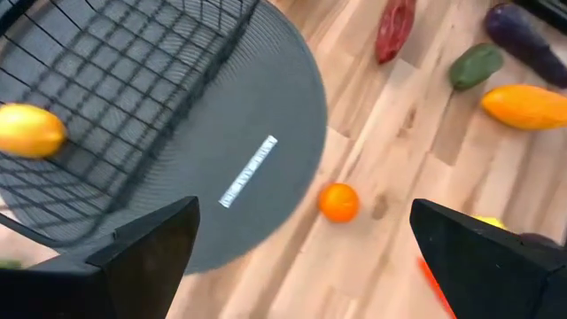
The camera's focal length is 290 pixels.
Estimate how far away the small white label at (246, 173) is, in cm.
33.5
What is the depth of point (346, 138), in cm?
35.9
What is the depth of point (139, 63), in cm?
33.1
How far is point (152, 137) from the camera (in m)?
0.319
